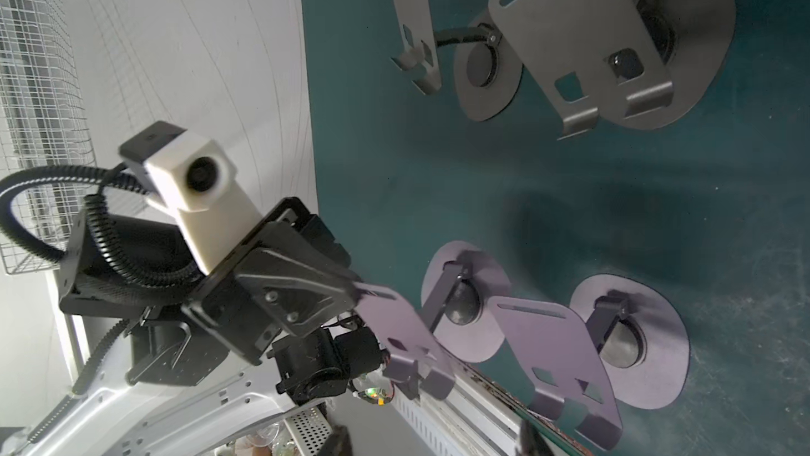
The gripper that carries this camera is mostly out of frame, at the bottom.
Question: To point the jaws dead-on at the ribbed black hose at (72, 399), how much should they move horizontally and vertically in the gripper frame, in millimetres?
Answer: Go 311 millimeters to the left and 173 millimeters down.

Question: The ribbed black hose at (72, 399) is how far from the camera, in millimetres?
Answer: Its depth is about 321 millimeters.

